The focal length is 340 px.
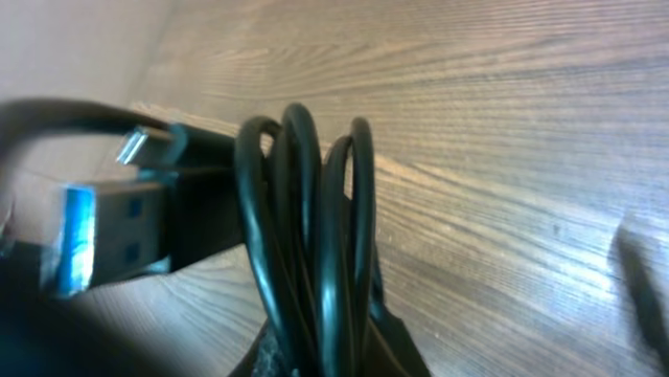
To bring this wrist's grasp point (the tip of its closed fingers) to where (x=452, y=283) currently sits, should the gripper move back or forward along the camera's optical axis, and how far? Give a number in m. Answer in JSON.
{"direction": "forward", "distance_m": 0.147}

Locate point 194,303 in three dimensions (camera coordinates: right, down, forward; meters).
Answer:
(-0.165, 0.140, 0.408)

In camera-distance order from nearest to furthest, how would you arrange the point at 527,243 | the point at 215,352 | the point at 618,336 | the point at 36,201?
the point at 618,336
the point at 527,243
the point at 215,352
the point at 36,201

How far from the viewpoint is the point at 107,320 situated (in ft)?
1.712

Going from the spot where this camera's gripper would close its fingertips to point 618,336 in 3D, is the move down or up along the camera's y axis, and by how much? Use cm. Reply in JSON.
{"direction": "down", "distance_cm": 4.6}

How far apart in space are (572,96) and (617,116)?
0.030 meters

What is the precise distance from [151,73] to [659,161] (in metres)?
0.866

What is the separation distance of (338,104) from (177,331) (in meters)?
0.333

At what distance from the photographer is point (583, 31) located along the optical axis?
0.796 feet

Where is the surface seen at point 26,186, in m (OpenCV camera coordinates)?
(-0.654, 0.000, 0.720)

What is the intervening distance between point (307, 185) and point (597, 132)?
0.228 meters

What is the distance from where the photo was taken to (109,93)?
2.557 feet

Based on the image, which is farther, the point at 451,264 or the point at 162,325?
the point at 162,325

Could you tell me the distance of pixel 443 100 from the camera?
0.294 meters

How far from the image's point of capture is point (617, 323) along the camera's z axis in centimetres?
18.4

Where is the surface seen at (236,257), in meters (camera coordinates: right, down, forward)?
(-0.109, 0.081, 0.390)

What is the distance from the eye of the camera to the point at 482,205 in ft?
0.809

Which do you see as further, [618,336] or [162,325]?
[162,325]

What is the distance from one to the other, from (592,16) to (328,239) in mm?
289

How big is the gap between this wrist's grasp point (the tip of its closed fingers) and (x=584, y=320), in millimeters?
180

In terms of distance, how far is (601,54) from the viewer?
0.757 ft

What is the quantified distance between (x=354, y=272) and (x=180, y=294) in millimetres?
424

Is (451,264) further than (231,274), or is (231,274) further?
(231,274)

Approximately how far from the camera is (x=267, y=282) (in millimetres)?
65

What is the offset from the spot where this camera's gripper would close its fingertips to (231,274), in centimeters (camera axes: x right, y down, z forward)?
(-11.3, 6.5, 29.0)

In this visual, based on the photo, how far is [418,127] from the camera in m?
0.300

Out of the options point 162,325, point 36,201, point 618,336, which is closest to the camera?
point 618,336
